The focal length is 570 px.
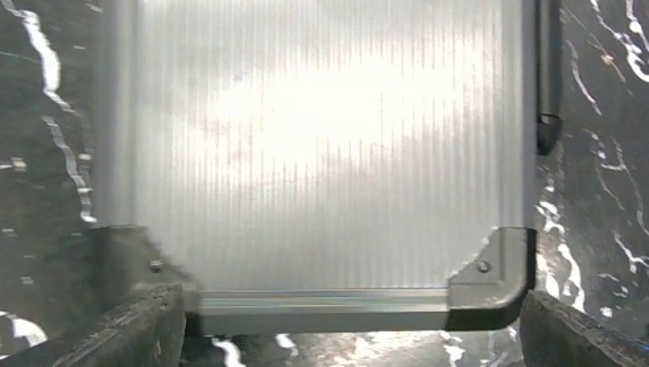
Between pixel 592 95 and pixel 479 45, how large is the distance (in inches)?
6.05

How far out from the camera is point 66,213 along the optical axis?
0.346 meters

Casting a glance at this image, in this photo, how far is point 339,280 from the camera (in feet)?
0.832

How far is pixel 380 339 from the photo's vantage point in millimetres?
352

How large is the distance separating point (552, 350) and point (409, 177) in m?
0.151

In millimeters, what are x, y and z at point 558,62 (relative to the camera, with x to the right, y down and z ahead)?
(151, -77, 365)

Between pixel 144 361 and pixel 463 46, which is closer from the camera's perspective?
pixel 144 361

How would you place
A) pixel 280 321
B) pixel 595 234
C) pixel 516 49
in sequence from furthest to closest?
pixel 595 234
pixel 516 49
pixel 280 321

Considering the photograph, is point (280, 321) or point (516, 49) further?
point (516, 49)

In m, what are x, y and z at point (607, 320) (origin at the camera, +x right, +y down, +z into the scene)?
(0.192, 0.092, 0.367)

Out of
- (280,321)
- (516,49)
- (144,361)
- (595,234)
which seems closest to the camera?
(144,361)

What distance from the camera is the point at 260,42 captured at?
0.266 m

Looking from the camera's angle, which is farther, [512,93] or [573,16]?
[573,16]

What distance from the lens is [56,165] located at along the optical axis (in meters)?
0.348

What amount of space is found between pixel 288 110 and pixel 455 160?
8.1cm

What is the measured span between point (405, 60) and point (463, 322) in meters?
0.126

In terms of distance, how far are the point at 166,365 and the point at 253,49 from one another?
0.165 m

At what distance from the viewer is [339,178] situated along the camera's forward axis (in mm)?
262

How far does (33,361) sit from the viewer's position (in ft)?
0.309

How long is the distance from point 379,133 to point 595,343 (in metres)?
0.176

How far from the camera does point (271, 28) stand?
0.876 ft

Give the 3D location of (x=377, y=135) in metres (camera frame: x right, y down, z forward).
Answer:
(0.025, -0.022, 0.265)

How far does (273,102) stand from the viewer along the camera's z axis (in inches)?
10.36
